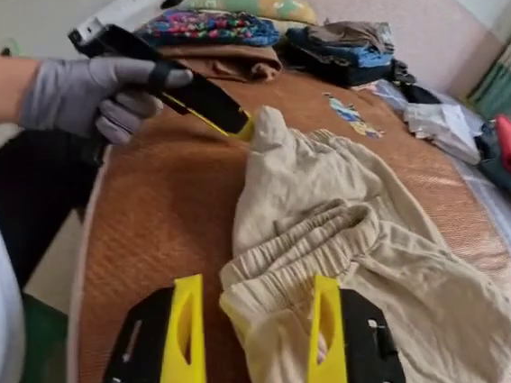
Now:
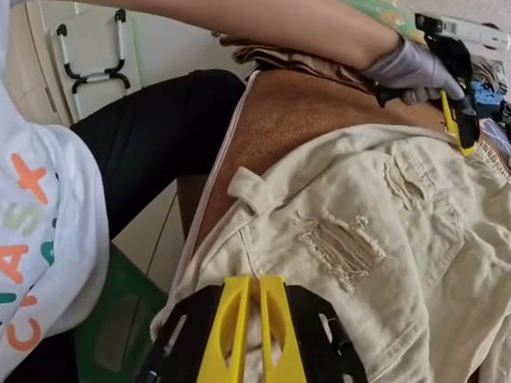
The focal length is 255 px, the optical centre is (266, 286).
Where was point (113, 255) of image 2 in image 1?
[28, 307]
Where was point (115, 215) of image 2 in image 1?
[21, 265]
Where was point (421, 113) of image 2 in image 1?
[303, 90]
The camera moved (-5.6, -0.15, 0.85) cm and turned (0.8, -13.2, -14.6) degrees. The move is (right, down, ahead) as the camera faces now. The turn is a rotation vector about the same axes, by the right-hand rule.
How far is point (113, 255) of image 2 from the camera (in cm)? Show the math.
Same point in image 1: (28, 307)
Lens distortion: too large to triangulate
Depth by eye ≈ 50.6 cm
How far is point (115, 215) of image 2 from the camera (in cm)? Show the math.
Same point in image 1: (21, 265)
Lens distortion: too large to triangulate
Depth by eye ≈ 45.8 cm
